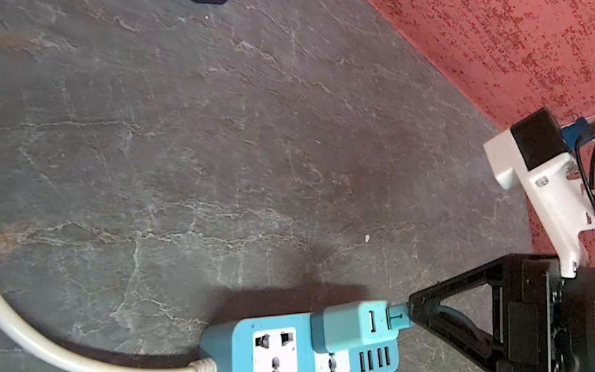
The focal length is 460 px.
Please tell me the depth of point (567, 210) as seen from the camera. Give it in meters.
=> roughly 0.234 m
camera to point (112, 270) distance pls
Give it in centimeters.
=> roughly 29.4 cm
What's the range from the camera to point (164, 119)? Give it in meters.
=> roughly 0.336 m
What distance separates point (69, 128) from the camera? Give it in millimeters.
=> roughly 296 mm
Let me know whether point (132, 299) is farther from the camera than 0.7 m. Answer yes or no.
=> no
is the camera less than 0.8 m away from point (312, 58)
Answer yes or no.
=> yes
